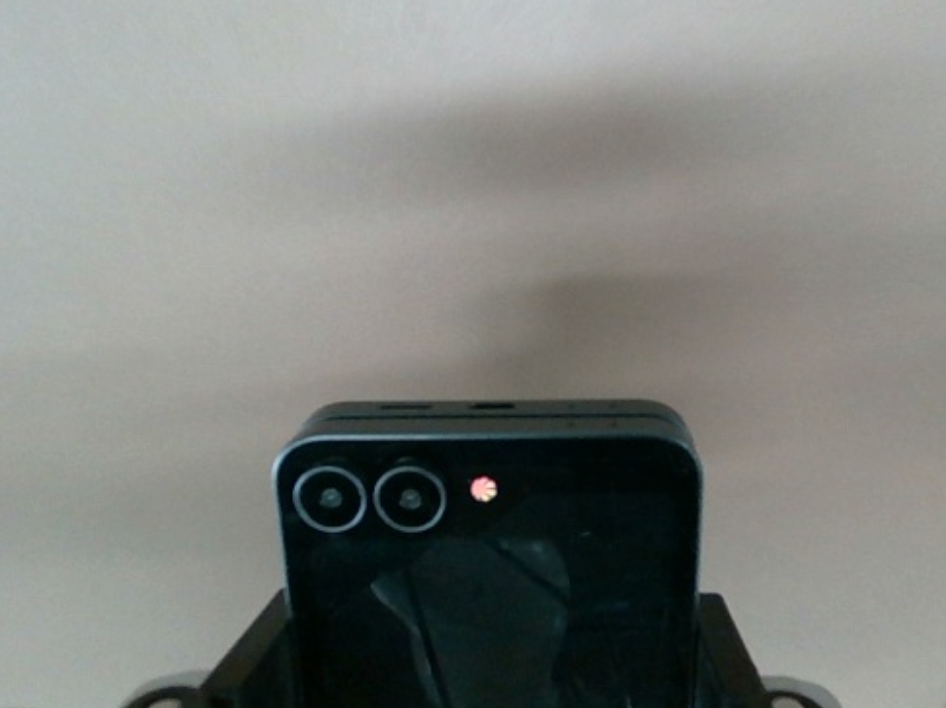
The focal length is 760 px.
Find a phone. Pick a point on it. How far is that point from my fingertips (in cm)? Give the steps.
Where the fingertips would meet: at (500, 618), depth ≈ 16.4 cm
Phone: at (492, 556), depth ≈ 12.9 cm
Ahead = object depth - fingertip depth = 12.9 - 16.4 = -3.5 cm
Right of the fingertips ≈ 0.1 cm
Down from the fingertips ≈ -2.4 cm
Distance = √(ahead² + right² + down²) = √((-3.5)² + 0.1² + (-2.4)²) = 4.2 cm
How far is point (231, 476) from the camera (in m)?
0.295
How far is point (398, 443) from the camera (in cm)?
12.3
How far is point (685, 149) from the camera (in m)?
0.243
